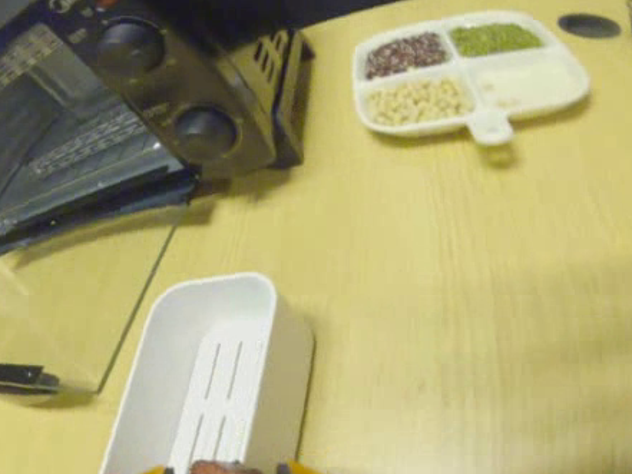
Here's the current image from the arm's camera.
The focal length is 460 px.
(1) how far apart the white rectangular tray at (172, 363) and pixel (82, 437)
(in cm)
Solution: 9.1
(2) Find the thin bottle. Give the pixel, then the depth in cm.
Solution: No thin bottle in this image
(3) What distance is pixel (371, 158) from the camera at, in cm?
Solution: 30.3
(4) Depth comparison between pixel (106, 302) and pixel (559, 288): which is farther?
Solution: pixel (106, 302)
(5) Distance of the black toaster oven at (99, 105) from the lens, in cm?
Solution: 48.7
